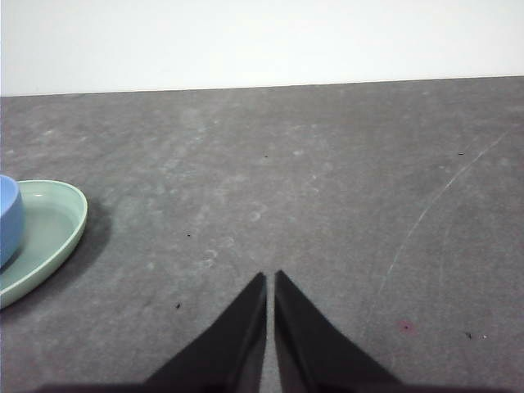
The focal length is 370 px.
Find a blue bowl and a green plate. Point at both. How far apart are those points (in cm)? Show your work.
Blue bowl: at (6, 222), depth: about 28.9 cm
Green plate: at (49, 237), depth: about 34.5 cm
Offset in the image plane: about 1.8 cm
Depth offset = 34.5 - 28.9 = 5.6 cm
Total distance = sqrt(offset in the image plane^2 + depth offset^2) = sqrt(1.8^2 + 5.6^2) = 5.9 cm
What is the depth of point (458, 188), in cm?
37.0
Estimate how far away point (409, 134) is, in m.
0.483
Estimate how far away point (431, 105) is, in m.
0.562
